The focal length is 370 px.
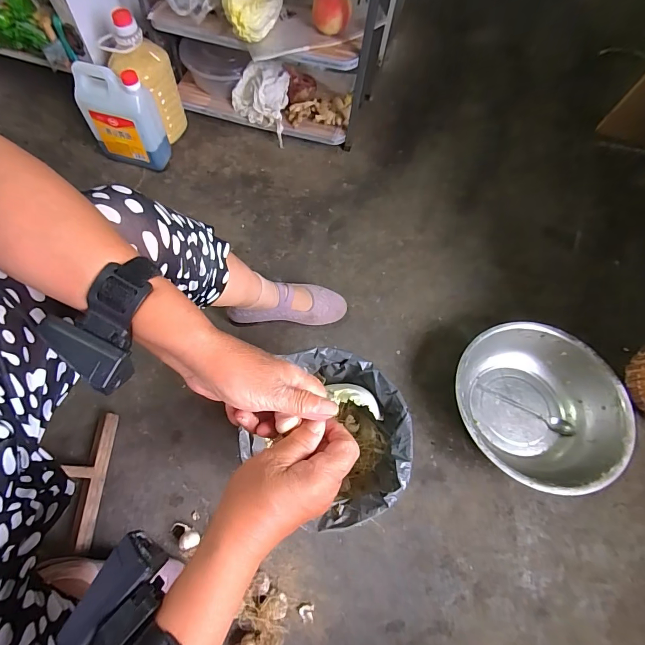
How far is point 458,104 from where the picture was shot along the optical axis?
101.4 centimetres

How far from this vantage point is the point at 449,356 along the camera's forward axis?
0.77m

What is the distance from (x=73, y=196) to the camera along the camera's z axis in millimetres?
259

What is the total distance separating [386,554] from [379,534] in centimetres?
3.0

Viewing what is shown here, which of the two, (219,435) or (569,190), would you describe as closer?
(219,435)

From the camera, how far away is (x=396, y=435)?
489 millimetres

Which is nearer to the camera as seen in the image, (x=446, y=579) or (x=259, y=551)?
(x=259, y=551)

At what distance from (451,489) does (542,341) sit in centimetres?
31.8

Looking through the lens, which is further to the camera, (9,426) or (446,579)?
(446,579)

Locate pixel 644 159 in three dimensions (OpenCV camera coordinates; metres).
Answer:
(0.774, -0.396, 0.997)

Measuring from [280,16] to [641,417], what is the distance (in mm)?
1057

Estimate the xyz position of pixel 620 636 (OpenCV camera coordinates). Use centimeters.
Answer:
(44.6, 47.8, 61.2)

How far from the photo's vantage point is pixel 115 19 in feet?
2.30

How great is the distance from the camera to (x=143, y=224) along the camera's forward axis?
0.32 m

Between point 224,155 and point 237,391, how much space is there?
82.3 centimetres

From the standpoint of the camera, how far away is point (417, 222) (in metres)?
0.88

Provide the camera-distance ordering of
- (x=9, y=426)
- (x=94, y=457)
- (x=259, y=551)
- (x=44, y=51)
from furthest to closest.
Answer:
(x=44, y=51) → (x=94, y=457) → (x=9, y=426) → (x=259, y=551)

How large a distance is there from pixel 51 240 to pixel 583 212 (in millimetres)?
1083

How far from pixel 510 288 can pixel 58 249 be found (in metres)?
0.82

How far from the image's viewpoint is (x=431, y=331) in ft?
2.58

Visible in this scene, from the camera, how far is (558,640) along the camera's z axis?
60.1 centimetres

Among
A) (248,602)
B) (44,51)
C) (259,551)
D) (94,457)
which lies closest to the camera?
(259,551)

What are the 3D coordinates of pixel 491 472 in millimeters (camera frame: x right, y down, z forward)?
(291, 265, 687)
